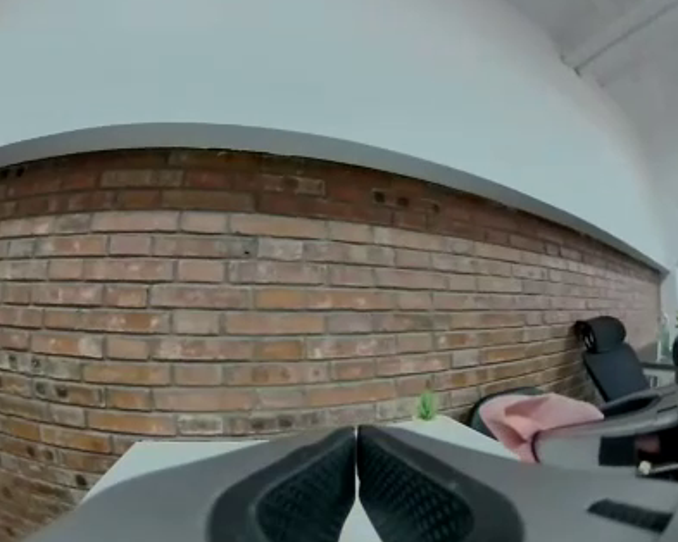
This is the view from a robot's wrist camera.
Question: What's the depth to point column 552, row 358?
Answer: 811 millimeters

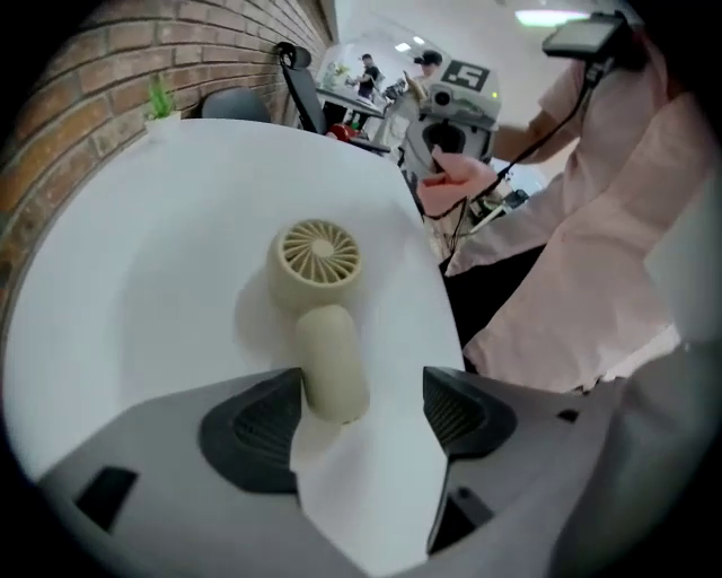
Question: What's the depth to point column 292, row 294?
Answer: 101 millimeters

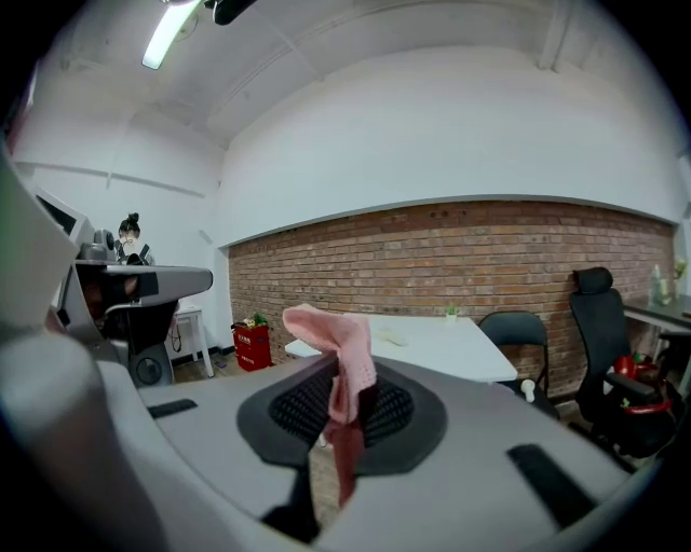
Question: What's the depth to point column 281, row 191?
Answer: 1242 millimeters

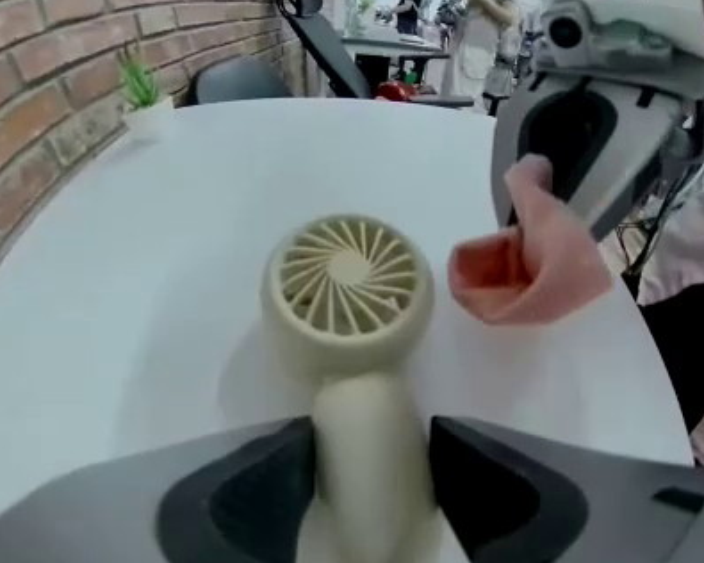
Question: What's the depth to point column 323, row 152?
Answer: 253 millimeters

